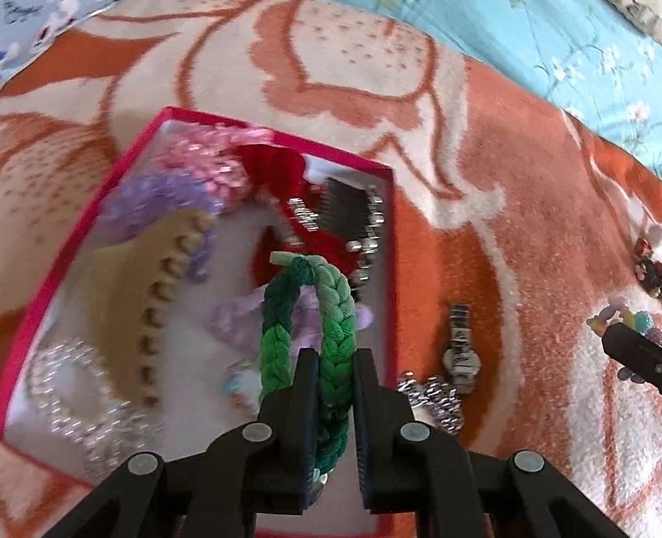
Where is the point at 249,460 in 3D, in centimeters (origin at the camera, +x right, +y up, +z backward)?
(-1.7, -4.1, -7.1)

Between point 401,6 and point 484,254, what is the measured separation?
38.2cm

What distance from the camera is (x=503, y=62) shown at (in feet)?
1.581

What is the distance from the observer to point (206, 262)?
0.778 ft

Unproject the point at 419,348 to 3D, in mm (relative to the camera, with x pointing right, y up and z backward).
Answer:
(66, -59, -269)

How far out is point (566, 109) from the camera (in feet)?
1.723

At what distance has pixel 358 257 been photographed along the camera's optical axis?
0.840 ft

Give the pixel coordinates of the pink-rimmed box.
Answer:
(84, 262)

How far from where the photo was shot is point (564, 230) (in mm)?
389

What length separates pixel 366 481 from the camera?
0.069 m

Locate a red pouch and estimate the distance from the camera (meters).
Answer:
(284,169), 0.262 meters

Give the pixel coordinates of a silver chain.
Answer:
(430, 392)

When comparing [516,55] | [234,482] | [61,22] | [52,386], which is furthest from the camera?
[516,55]

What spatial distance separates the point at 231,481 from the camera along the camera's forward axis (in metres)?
0.063

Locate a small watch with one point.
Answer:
(461,343)

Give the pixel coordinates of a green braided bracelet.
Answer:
(326, 315)

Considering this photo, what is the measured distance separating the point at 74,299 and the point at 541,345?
351mm

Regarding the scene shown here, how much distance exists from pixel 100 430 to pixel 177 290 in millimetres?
100

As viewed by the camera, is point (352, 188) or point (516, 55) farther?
point (516, 55)

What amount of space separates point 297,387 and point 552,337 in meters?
0.283

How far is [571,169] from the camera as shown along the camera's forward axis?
464 mm

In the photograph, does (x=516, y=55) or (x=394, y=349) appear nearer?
(x=394, y=349)
